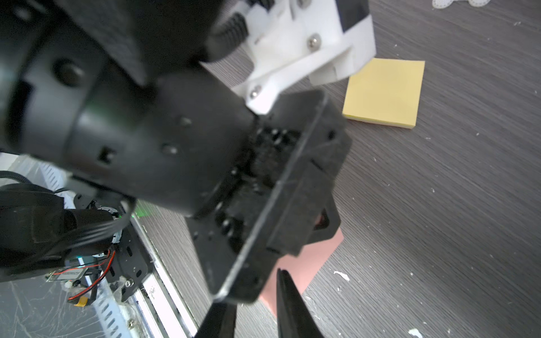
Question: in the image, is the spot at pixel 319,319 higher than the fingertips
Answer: No.

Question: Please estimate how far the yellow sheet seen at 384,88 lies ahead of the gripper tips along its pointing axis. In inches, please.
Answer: 6.8 in.

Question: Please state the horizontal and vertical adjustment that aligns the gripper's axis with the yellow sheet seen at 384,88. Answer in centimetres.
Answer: Right: 14.1 cm and up: 7.0 cm.

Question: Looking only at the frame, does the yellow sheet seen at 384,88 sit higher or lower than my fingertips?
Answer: Higher.

